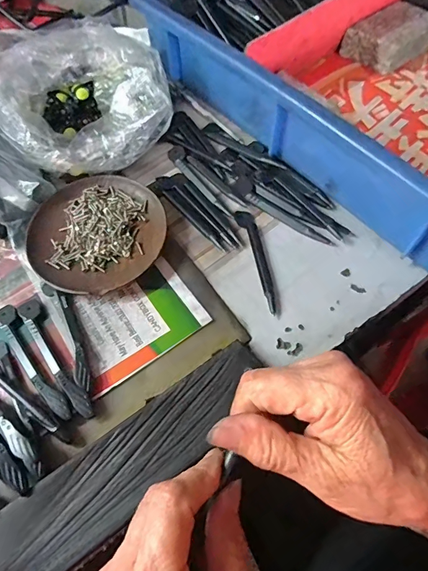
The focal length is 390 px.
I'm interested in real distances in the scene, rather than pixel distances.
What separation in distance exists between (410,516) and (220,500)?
84 mm

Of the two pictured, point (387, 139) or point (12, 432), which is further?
point (387, 139)

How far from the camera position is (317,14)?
385 mm

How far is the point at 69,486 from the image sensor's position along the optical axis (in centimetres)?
23.6

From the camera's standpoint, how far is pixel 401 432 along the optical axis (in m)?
0.183

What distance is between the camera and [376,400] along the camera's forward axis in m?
0.182

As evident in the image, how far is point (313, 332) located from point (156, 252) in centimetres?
13.7

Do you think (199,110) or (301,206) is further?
(199,110)

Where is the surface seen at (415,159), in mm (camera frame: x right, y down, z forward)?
(190, -118, 389)

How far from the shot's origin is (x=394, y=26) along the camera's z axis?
445 mm

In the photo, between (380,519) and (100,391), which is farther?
(100,391)

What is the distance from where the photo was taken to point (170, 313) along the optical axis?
0.302 meters

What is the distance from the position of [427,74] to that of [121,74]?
332 millimetres

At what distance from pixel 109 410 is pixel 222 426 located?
11.4cm

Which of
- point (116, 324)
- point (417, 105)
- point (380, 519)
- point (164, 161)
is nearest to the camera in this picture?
point (380, 519)

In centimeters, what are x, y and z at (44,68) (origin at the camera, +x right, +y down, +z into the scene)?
(-15.7, -19.9, 35.4)

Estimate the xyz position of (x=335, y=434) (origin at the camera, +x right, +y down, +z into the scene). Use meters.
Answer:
(0.053, 0.066, 0.178)

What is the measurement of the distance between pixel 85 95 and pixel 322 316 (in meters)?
0.330

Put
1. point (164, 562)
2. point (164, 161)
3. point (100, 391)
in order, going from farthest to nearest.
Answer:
1. point (164, 161)
2. point (100, 391)
3. point (164, 562)

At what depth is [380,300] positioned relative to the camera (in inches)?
12.39

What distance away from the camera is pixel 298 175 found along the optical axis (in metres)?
0.368

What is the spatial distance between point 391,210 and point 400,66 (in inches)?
9.77

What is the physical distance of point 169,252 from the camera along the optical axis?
0.332m
